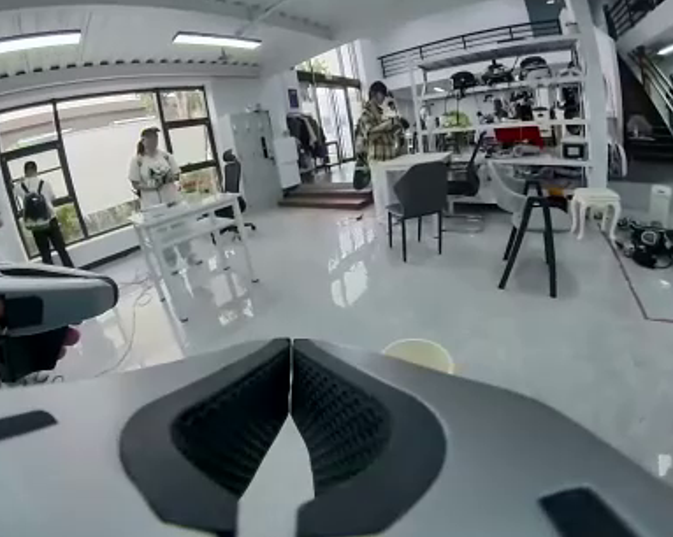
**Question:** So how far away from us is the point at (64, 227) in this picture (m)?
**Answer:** 2.62 m

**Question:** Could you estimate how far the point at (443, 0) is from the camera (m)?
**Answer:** 2.25 m

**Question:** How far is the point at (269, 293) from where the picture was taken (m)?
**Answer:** 2.06 m

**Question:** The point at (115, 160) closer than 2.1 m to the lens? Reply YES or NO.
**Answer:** NO

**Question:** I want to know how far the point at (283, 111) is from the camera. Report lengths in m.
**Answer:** 4.97 m

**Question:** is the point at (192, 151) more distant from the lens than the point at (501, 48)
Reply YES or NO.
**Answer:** YES

